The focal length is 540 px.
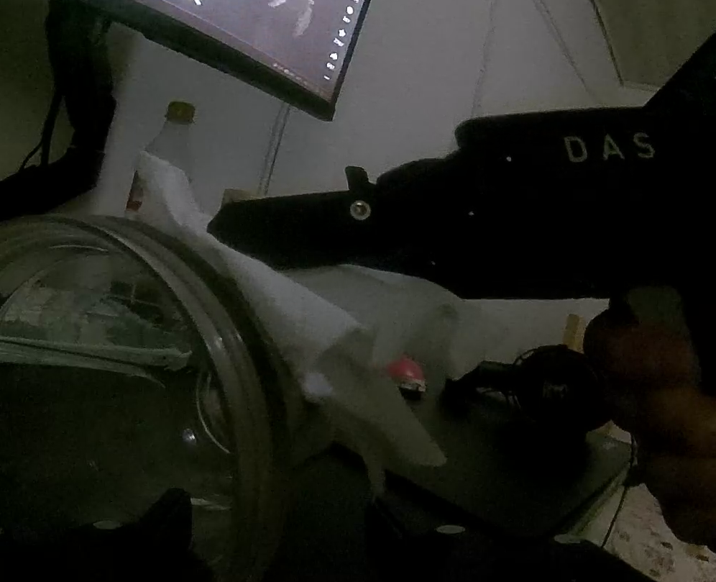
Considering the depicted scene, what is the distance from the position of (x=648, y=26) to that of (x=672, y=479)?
2.30 metres

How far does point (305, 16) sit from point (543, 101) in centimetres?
127.8

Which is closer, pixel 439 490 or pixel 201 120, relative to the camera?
pixel 439 490

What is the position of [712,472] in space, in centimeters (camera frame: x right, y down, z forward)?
(11.0, 4.8, 13.1)

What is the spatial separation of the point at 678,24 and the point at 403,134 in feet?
5.16

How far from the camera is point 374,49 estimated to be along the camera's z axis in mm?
932

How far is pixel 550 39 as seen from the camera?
1.51 metres

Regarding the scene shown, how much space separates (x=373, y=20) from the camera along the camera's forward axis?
0.91 metres

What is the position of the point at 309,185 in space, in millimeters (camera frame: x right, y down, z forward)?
(-77, -176, 884)

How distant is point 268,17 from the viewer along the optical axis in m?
0.44

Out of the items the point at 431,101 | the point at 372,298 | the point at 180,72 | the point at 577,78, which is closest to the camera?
the point at 372,298

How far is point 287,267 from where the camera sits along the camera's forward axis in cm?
13.7

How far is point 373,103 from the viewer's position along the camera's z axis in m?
0.96

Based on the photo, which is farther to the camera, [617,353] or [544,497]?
[544,497]

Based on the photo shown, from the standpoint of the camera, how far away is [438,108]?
1123mm

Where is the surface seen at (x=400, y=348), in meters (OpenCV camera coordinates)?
(0.010, 0.014, 0.133)

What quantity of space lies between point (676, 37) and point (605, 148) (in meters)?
2.34

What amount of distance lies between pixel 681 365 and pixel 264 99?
743mm

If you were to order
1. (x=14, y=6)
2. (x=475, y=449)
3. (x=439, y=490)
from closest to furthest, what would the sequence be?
(x=439, y=490) < (x=475, y=449) < (x=14, y=6)

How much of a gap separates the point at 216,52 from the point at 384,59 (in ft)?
2.02

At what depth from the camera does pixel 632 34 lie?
73.58 inches

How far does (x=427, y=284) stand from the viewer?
141 mm

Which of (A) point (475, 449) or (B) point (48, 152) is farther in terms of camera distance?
(B) point (48, 152)
